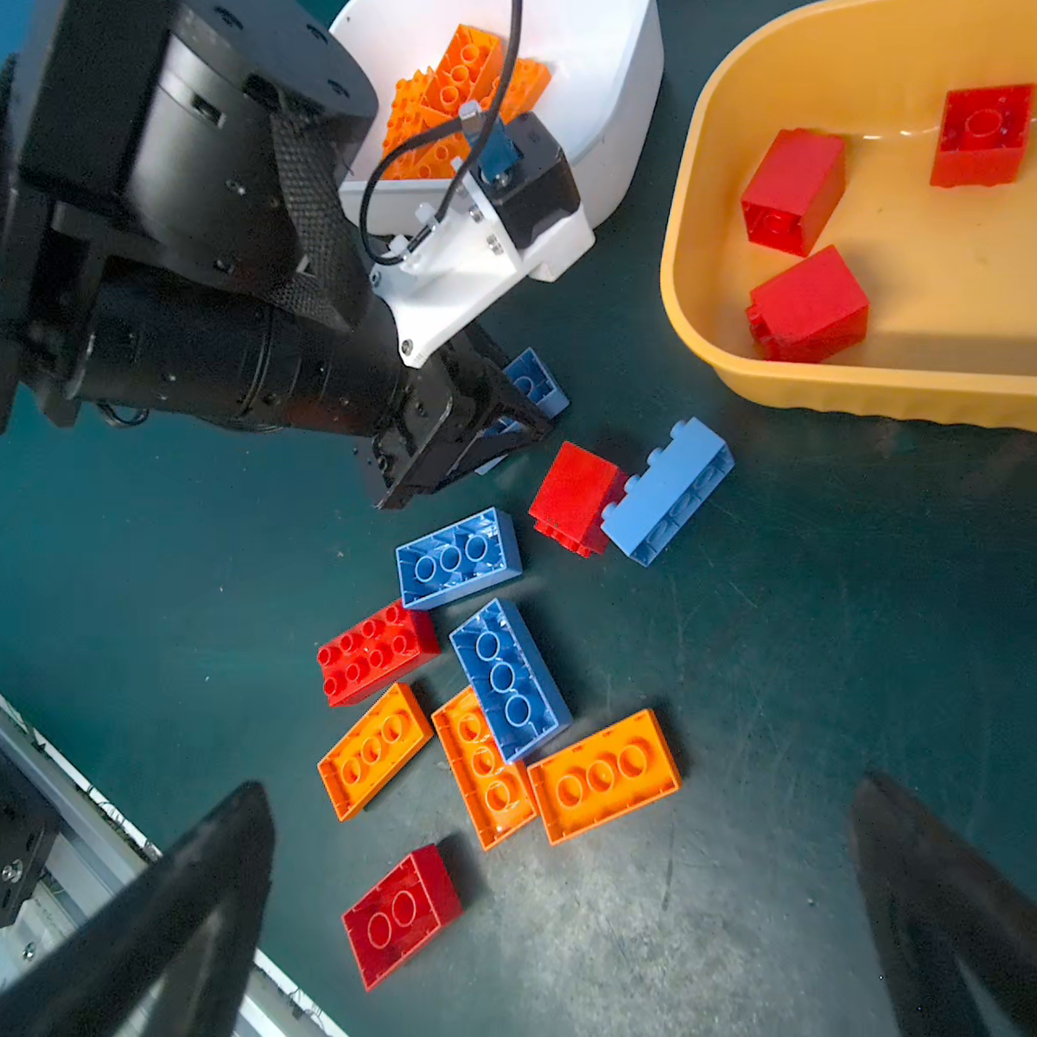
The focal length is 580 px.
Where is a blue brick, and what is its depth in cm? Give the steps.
Position in the image: (691, 466)
Opposite edges: (619, 545), (714, 433)
Size in pixels = sqrt((714 - 619)^2 + (545 - 433)^2) = 147 px
Actual size ≈ 6.3 cm
Distance from the camera = focal length * actual size / size in pixels = 580 * 6.3 / 147 = 24.9 cm
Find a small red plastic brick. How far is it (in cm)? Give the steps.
Position in the image: (409, 905)
Opposite edges: (354, 952), (447, 874)
Size in pixels = sqrt((447 - 354)^2 + (952 - 874)^2) = 121 px
Actual size ≈ 5.4 cm
Distance from the camera = focal length * actual size / size in pixels = 580 * 5.4 / 121 = 25.9 cm
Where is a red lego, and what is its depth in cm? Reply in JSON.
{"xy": [985, 117], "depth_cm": 26.0}
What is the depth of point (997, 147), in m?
0.259
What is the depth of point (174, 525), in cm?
44.3
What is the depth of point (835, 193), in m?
0.288
